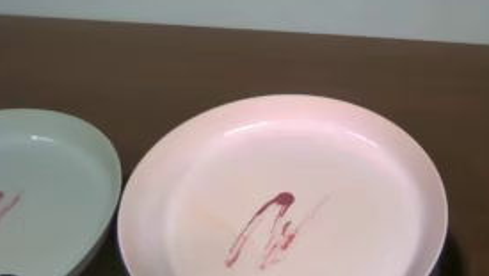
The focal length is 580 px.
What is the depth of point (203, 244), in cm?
33.2
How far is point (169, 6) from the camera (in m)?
0.654
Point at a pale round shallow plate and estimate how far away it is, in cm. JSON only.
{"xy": [283, 221], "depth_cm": 34.6}
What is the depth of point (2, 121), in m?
0.401
